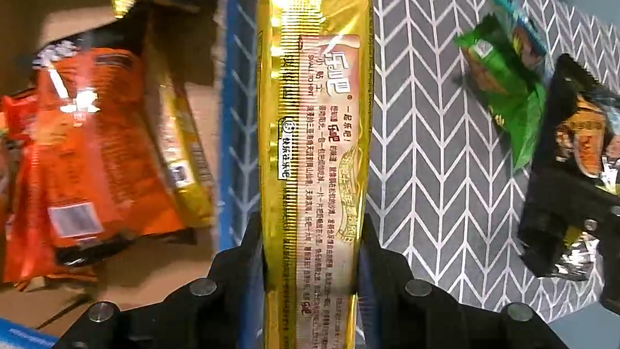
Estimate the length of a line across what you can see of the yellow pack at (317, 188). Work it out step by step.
Physical size ≈ 2.8 cm
Endpoints: (260, 184), (365, 192)
Size in pixels = sqrt((365 - 260)^2 + (192 - 184)^2) = 105 px
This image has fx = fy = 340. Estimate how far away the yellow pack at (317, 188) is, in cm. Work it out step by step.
Depth = focal length * physical size / size in pixels = 340 * 2.8 / 105 = 9.1 cm
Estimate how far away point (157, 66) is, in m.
0.215
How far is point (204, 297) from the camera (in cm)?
7.0
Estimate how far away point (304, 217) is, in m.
0.089
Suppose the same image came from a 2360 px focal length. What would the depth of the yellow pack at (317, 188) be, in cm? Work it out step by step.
Depth = focal length * physical size / size in pixels = 2360 * 2.8 / 105 = 62.9 cm
